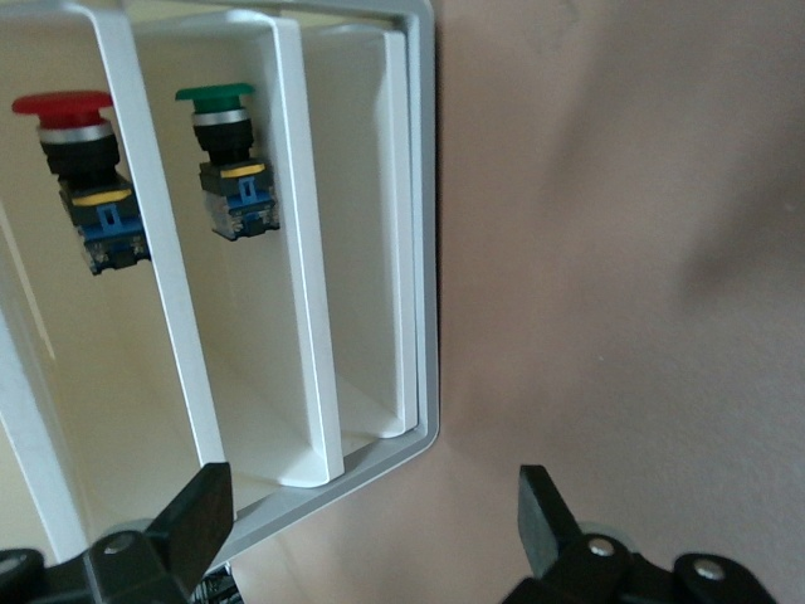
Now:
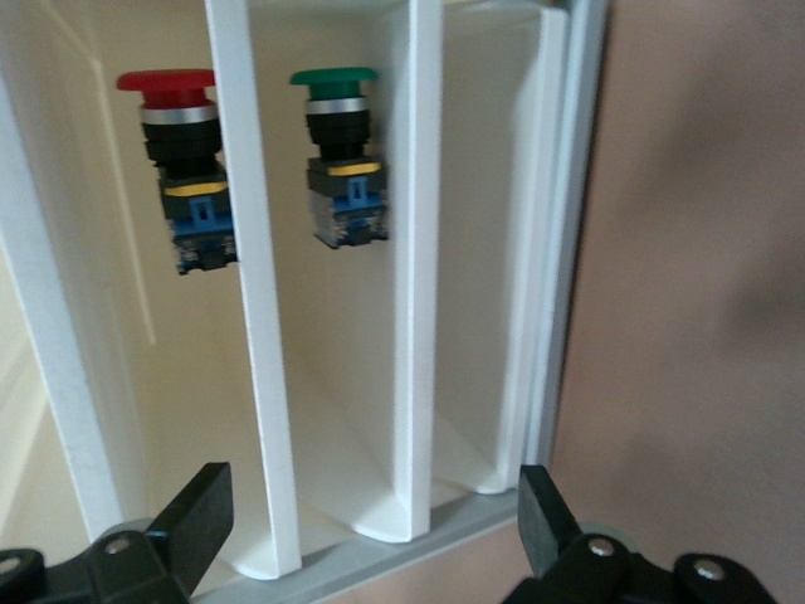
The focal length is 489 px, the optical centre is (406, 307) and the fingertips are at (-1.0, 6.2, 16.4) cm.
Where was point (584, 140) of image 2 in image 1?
[431, 137]
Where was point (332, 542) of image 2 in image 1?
[262, 496]
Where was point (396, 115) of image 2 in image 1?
[274, 122]
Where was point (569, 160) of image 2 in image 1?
[420, 154]
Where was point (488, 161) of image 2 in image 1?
[358, 156]
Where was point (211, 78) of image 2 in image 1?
[107, 99]
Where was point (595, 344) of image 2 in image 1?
[460, 301]
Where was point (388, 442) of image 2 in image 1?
[300, 405]
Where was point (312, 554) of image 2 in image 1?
[245, 508]
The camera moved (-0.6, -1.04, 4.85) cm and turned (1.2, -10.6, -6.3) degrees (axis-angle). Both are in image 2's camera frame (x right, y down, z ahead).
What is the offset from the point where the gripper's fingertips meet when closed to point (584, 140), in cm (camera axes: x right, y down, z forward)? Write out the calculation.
Match in image 1: (431, 137)
Lens distortion: small
Without the rotation = (431, 137) rotated by (-1.2, 10.6, 6.3) degrees = (542, 152)
Disparity in x = 542 − 584 = -42 px
Pixels from centre = 542 − 406 = 136 px
Depth = (focal length × move right − pixels from centre × move ahead) / disparity = (489 × (-0.6) − 136 × 4.85) / (-42) = (-293.4 − 659.6) / (-42) = -953 / (-42) = 22.7 cm
Right of the camera = (x − centre x) × depth / focal length = (584 − 406) × 22.7 / 489 = 8.3 cm
Down from the camera = (y − centre y) × depth / focal length = (140 − 307) × 22.7 / 489 = -7.8 cm
Offset = (right, down, depth) − fingertips = (8.3, -7.8, 22.7) − (-1.0, 6.2, 16.4) = (9.3, -14.0, 6.3) cm
Would closing now pinch that exact spot? no
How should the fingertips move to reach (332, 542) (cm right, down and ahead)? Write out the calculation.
Match in image 1: (262, 496)
Lens distortion: small
Without the rotation = (262, 496) rotated by (-1.2, 10.6, 6.3) degrees = (336, 489)
Disparity in y = 489 − 542 = -53 px
Pixels from centre = 489 − 307 = 182 px
Depth = (focal length × move down − pixels from centre × move ahead) / disparity = (489 × (-1.04) − 182 × 4.85) / (-53) = (-508.56 − 882.7) / (-53) = -1391.26 / (-53) = 26.3 cm
Right of the camera = (x − centre x) × depth / focal length = (332 − 406) × 26.3 / 489 = -4.0 cm
Down from the camera = (y − centre y) × depth / focal length = (542 − 307) × 26.3 / 489 = 12.6 cm
Offset = (right, down, depth) − fingertips = (-4.0, 12.6, 26.3) − (-1.0, 6.2, 16.4) = (-3.0, 6.4, 9.9) cm
Would closing now pinch that exact spot? no
